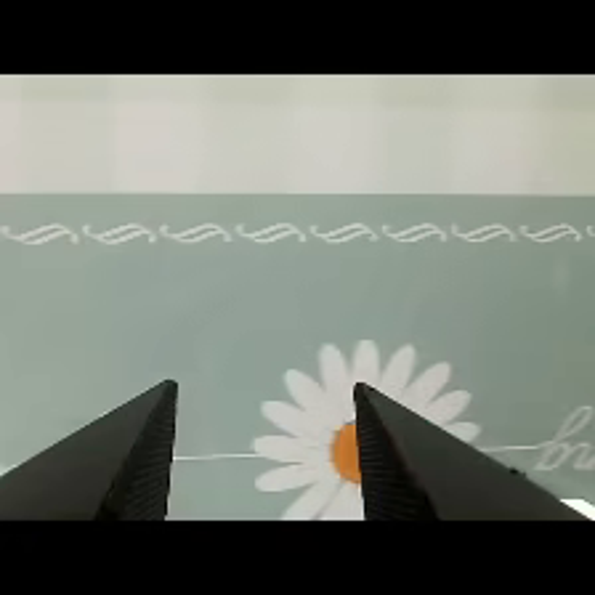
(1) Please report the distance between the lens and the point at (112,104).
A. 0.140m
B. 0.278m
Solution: B. 0.278m
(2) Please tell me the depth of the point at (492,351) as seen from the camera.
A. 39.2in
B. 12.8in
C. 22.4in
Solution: B. 12.8in
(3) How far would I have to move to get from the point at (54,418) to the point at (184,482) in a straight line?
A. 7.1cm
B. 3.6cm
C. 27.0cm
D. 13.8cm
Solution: A. 7.1cm
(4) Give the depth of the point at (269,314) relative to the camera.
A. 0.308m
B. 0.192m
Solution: A. 0.308m
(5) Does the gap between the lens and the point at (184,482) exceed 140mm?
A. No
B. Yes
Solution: B. Yes
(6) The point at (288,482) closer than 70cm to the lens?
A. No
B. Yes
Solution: B. Yes
